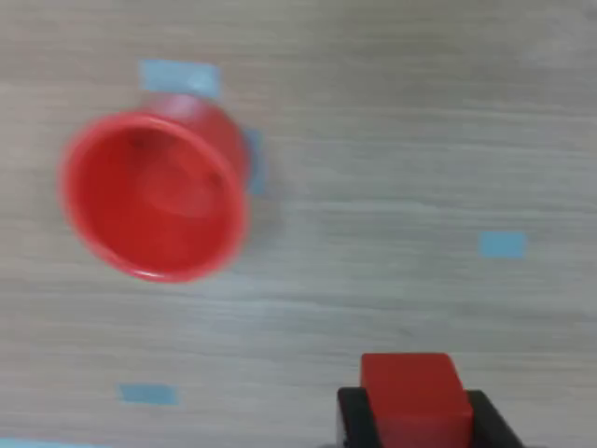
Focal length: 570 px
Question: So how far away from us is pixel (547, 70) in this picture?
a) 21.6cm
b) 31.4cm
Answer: b)

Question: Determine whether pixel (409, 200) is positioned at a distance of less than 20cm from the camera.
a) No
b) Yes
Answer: a)

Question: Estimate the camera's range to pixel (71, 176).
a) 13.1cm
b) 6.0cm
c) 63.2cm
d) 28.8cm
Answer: d)

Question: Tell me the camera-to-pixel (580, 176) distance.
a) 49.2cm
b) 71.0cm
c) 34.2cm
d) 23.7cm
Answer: c)

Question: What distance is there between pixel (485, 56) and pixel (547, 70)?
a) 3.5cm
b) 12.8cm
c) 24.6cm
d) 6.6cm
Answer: a)

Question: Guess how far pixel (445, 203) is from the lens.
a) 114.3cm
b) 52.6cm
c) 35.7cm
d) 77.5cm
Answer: c)

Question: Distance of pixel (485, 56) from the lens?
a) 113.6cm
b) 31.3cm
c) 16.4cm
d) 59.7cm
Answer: b)

